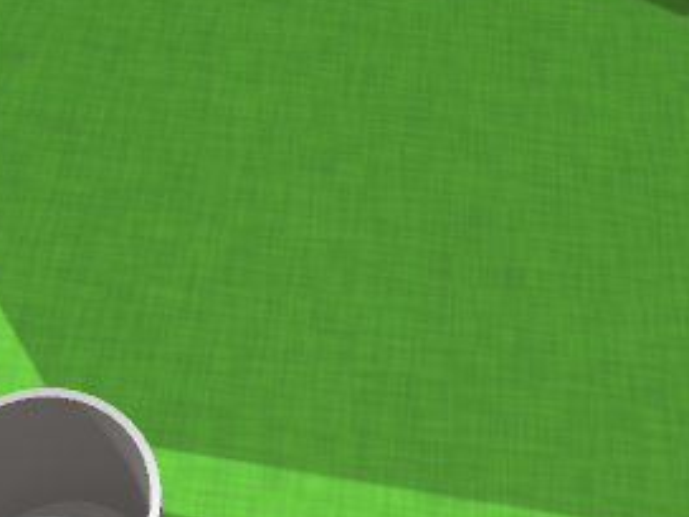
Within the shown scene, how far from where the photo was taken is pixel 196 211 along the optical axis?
551 millimetres

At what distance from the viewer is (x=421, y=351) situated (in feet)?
1.73

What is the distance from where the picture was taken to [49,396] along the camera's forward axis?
39.4cm

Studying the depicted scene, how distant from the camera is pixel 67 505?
0.47m

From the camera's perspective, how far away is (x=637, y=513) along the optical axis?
1.635 ft

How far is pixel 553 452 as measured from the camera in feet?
1.67
